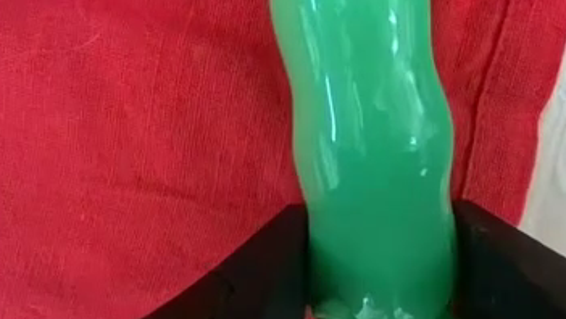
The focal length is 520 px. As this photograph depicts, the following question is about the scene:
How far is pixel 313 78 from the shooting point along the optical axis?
81 millimetres

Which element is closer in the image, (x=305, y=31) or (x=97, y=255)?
(x=305, y=31)

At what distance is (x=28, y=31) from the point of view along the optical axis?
95mm

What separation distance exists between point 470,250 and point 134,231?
60mm

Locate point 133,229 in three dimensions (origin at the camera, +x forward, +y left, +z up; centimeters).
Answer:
(10.0, 2.8, -1.3)

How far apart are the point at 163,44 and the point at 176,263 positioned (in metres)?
0.04

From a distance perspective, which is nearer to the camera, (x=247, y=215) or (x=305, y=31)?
(x=305, y=31)

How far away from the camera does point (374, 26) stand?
0.08m

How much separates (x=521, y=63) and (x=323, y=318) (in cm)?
6.0

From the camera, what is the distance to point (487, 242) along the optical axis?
8.2 cm

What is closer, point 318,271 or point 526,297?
point 526,297

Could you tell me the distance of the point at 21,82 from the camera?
9.6 centimetres

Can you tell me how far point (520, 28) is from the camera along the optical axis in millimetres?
96

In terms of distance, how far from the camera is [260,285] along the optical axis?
0.07m

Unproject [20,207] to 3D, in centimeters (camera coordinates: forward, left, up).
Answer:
(9.8, 4.8, -0.9)

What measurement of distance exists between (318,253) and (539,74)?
5.6cm

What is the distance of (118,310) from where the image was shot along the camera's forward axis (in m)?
0.10
